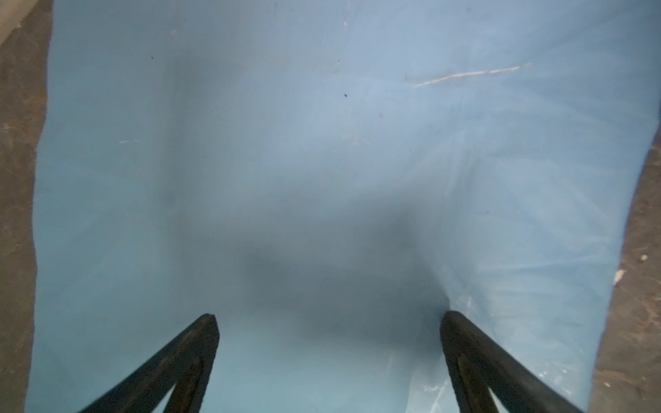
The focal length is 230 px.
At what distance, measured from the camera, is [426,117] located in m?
0.089

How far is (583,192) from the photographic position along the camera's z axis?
82mm

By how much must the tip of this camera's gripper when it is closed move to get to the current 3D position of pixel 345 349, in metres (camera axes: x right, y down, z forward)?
(0.007, 0.010, 0.002)

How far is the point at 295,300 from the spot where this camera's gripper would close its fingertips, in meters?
0.018

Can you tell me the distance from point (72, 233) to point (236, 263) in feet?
0.299

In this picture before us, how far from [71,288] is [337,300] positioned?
0.138 m

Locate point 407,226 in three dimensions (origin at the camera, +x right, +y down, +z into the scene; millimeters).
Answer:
(31, 11, 92)

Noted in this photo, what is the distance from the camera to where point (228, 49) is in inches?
3.98

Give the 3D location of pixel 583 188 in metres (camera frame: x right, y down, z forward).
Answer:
(0.090, -0.003, 0.082)

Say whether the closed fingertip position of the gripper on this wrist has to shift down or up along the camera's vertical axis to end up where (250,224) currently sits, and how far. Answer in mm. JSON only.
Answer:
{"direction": "up", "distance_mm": 39}

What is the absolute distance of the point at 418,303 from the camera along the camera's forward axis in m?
0.092

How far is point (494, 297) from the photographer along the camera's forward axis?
88mm

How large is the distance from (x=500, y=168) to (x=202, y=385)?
0.134m

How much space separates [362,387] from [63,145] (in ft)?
0.591

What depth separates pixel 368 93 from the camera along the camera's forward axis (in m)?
0.092

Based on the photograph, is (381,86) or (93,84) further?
(93,84)

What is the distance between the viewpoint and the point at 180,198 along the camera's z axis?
10.8 centimetres

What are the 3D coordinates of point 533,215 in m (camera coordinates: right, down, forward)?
(0.075, 0.006, 0.085)

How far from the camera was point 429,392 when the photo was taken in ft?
0.305

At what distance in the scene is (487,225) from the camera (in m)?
0.087

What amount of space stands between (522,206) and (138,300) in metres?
0.173

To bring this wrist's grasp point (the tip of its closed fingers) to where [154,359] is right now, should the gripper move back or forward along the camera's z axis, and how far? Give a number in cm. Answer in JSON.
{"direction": "back", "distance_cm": 2.7}

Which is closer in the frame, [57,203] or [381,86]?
[381,86]

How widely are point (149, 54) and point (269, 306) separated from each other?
0.122 m
